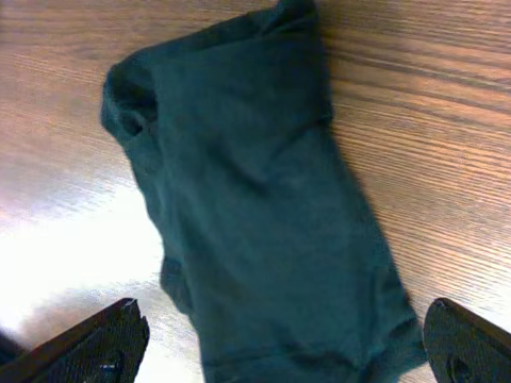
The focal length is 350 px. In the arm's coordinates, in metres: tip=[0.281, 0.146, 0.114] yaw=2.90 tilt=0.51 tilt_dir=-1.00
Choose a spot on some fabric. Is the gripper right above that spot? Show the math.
Fabric: at (280, 280)
Spot straight below the gripper: (359, 235)
Offset right in the picture ~ -0.047 m
Offset up in the picture ~ -0.031 m
Picture right, in the arm's axes = (cos(yaw), sin(yaw)) = (cos(2.90), sin(2.90)) = (-0.971, 0.239)
Picture up, in the arm's axes = (-sin(yaw), cos(yaw)) = (-0.239, -0.971)
Move = offset right * picture right + offset up * picture up = -0.047 * (-0.971, 0.239) + (-0.031) * (-0.239, -0.971) = (0.053, 0.019) m
New position = tip + move = (0.281, 0.146) + (0.053, 0.019) = (0.334, 0.165) m
Distance to move = sqrt(0.053**2 + 0.019**2) = 0.056 m
Lined up (within 0.02 m)? 0.056 >= 0.02, so no
